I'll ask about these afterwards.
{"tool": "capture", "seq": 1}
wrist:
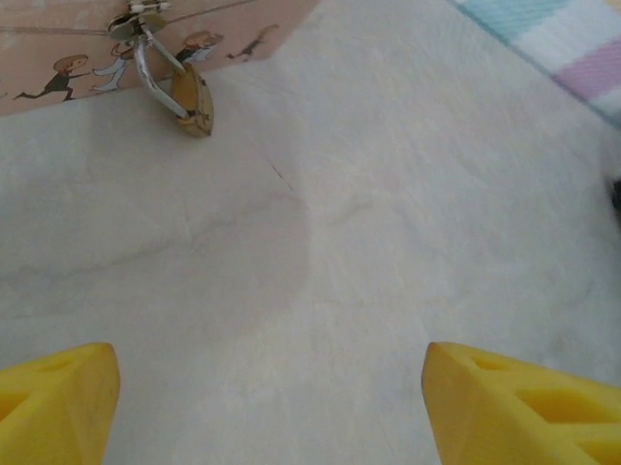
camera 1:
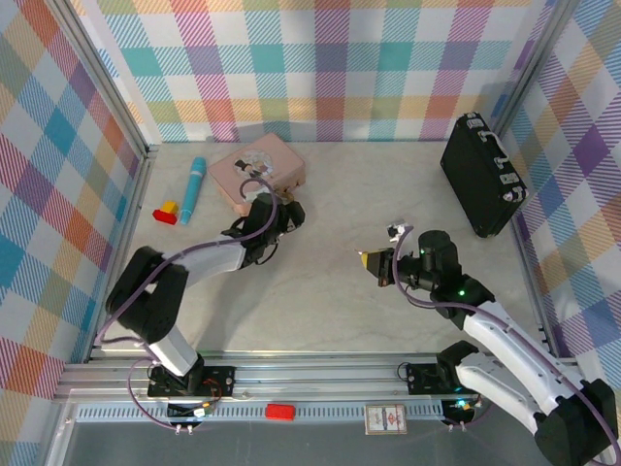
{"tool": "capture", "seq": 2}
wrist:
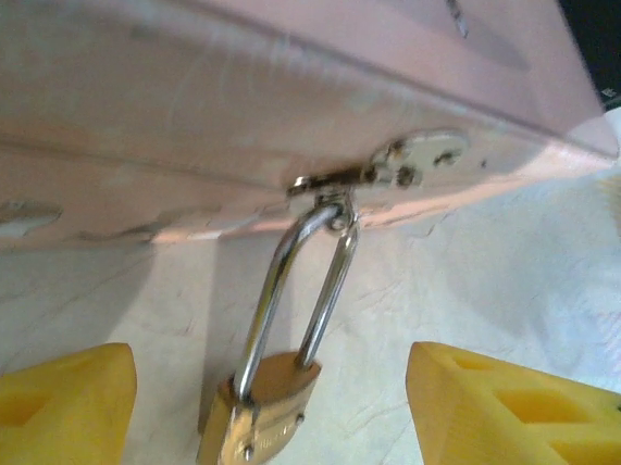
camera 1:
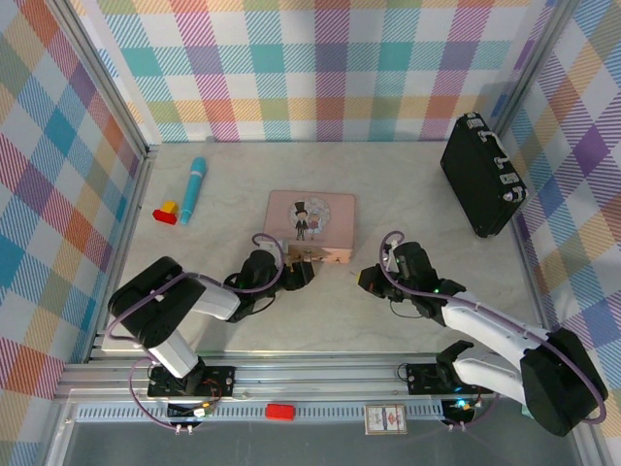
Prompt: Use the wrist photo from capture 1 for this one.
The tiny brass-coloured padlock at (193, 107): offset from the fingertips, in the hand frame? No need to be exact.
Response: 34 mm to the left, 27 mm up and 129 mm forward to reach the tiny brass-coloured padlock at (193, 107).

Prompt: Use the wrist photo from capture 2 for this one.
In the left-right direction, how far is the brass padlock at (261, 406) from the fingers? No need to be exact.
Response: Estimate: 2 mm to the left.

